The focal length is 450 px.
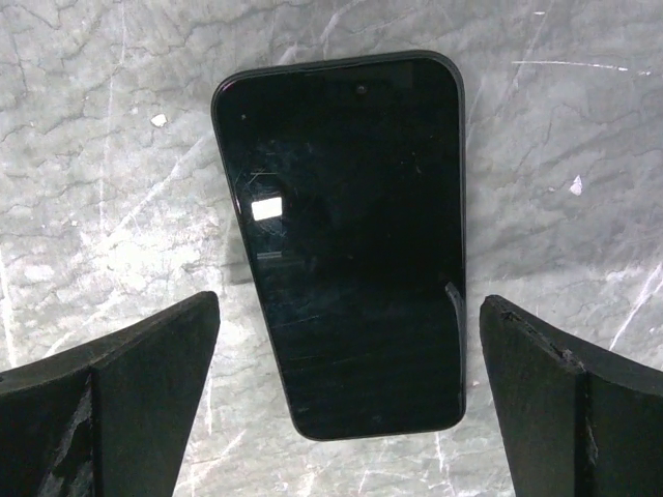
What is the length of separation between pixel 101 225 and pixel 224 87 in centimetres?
6.5

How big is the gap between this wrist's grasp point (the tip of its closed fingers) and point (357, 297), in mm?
13

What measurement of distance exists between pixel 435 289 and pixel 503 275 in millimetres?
26

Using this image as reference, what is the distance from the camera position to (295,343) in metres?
0.171

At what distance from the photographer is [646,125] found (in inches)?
5.24

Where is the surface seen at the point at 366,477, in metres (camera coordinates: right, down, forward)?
(0.017, 0.108, 0.210)

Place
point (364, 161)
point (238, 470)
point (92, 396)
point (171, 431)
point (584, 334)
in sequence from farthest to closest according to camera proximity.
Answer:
point (238, 470), point (584, 334), point (364, 161), point (171, 431), point (92, 396)

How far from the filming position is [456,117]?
0.132 m

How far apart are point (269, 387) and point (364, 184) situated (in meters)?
0.096

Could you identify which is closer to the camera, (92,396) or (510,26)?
(92,396)

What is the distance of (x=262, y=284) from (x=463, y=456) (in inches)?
4.95

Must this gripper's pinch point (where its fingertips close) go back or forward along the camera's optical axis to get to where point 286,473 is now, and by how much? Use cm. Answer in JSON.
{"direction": "forward", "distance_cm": 6.1}

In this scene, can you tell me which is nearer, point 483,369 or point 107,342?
point 107,342

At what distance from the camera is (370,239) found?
151 millimetres

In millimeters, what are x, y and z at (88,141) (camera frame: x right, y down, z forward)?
(-74, -33, 143)

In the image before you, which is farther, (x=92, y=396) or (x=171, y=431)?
(x=171, y=431)

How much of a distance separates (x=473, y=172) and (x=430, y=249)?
2.9 cm

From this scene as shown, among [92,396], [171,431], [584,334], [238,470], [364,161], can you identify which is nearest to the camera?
[92,396]

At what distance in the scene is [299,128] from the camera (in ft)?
0.445

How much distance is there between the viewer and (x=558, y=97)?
0.131 metres

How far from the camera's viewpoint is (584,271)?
157 mm

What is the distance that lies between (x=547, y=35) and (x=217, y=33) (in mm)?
94

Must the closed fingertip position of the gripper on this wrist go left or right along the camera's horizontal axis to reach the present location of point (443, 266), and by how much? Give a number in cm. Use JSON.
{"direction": "right", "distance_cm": 3.3}

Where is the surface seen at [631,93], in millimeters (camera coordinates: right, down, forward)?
(91, -47, 129)

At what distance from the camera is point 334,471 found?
0.209 meters

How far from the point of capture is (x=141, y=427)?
103 millimetres

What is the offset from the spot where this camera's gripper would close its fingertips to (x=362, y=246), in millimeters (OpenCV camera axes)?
(4, -19, 3)
